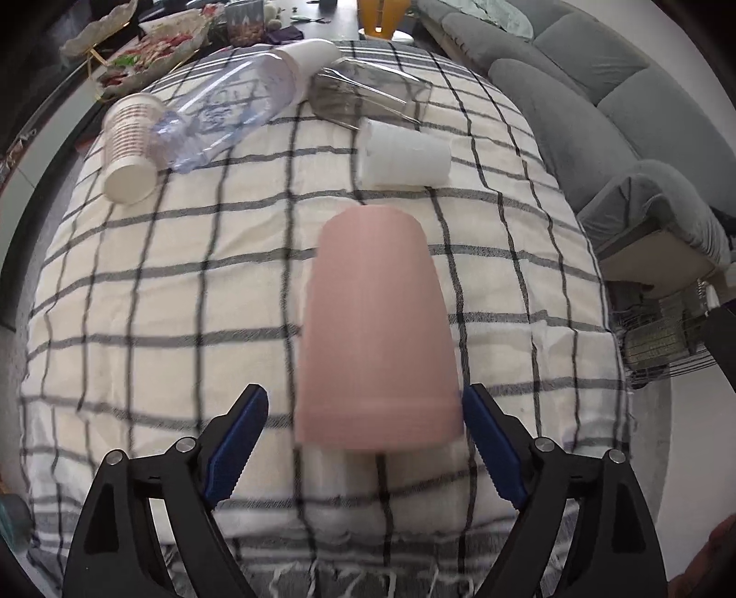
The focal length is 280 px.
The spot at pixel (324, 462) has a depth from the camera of 14.4 centimeters.
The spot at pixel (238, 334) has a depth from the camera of 15.9 centimeters.
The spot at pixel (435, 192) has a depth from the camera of 20.4 centimeters.
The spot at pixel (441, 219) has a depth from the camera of 20.0 centimeters.
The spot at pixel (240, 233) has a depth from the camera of 17.8 centimeters.
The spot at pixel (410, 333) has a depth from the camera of 10.3 centimeters.
